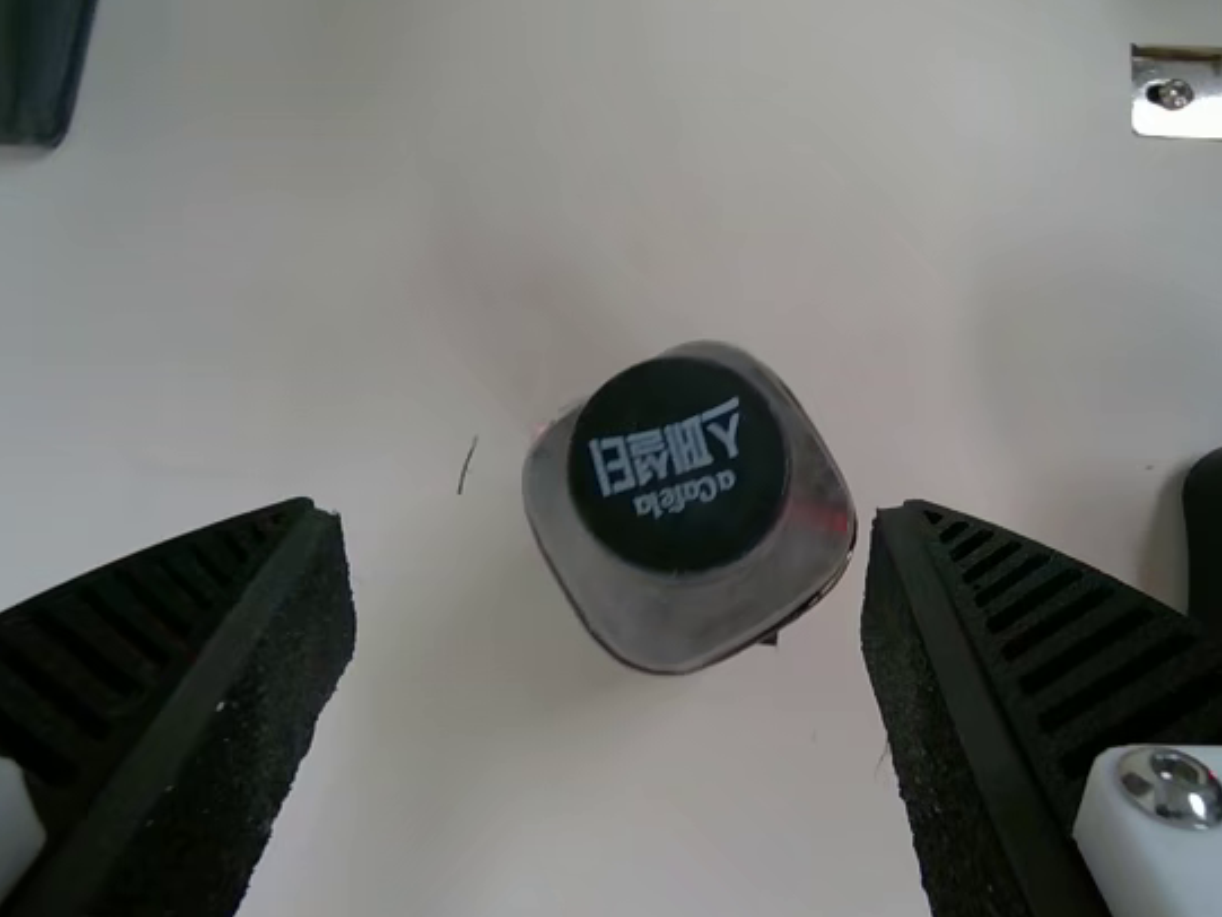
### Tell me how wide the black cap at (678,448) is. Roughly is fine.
4 cm wide.

